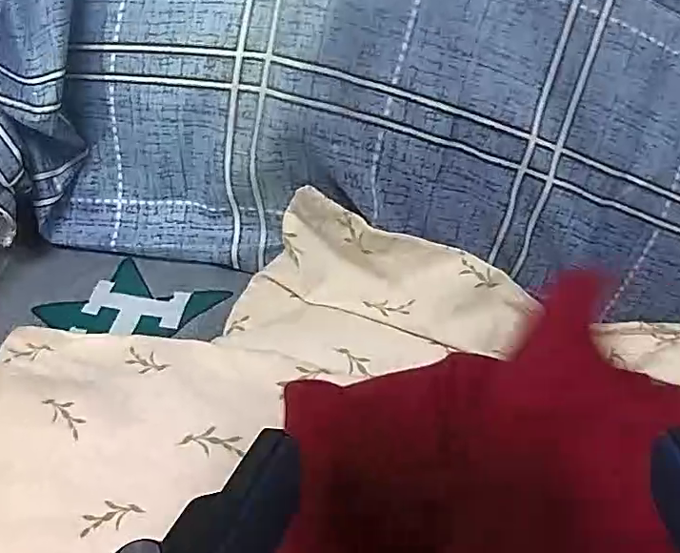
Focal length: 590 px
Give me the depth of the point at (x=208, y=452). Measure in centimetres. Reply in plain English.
The z-distance from the camera to the point at (x=208, y=452) is 22.3 cm.
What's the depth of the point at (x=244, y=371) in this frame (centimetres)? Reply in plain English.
The z-distance from the camera to the point at (x=244, y=371) is 25.4 cm.
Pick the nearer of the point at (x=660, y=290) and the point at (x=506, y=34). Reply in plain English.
Of the point at (x=660, y=290) and the point at (x=506, y=34), nearest the camera position is the point at (x=506, y=34).
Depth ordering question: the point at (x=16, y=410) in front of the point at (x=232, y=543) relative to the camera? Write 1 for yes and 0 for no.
0
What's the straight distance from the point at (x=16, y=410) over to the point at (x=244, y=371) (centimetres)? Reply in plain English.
The direct distance between the point at (x=16, y=410) and the point at (x=244, y=371) works out to 10.9 cm.
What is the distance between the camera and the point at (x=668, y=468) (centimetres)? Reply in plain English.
The camera sees the point at (x=668, y=468) at a depth of 9.2 cm.
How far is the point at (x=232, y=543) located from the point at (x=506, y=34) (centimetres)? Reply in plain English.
Straight-line distance, the point at (x=232, y=543) to the point at (x=506, y=34): 24.3 cm.
